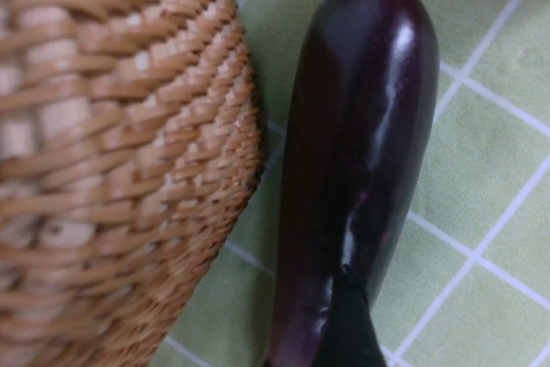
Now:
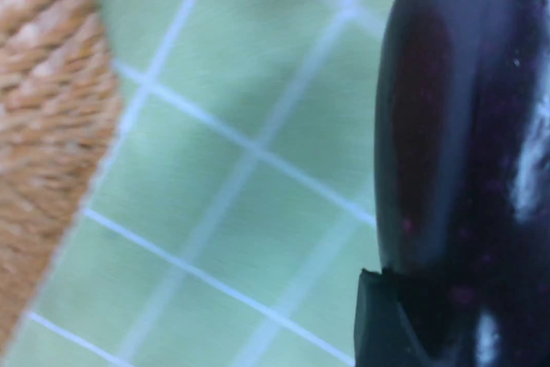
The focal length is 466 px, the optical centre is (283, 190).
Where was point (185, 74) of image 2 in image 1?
hidden
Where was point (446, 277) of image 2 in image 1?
moved
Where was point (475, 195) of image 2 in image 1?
moved
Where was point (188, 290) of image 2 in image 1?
hidden
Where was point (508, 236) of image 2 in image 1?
moved
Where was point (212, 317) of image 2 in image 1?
hidden
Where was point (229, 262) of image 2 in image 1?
hidden
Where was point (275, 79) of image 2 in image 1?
hidden
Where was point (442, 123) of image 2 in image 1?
moved
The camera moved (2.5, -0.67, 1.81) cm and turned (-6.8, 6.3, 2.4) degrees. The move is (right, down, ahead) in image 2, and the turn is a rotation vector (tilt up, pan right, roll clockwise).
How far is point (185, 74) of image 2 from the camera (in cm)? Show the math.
Same point in image 1: hidden, so can't triangulate
Depth: about 14.5 cm
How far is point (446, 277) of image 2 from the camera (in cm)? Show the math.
Same point in image 1: it moved, so can't triangulate
Depth: about 8.2 cm
